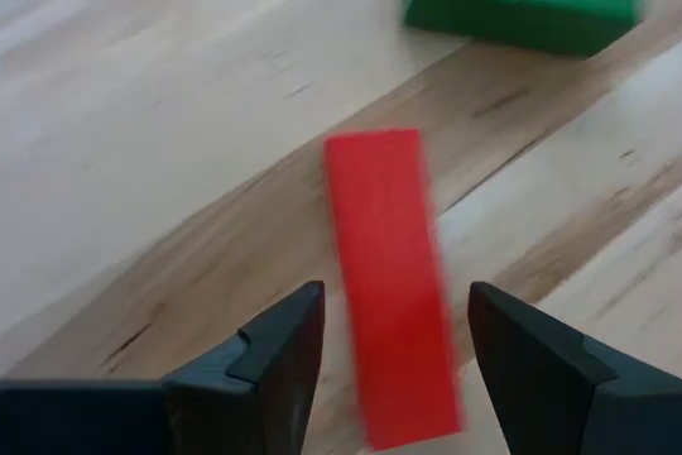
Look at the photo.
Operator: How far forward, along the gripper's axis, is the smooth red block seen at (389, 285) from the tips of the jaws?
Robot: roughly 0.8 cm
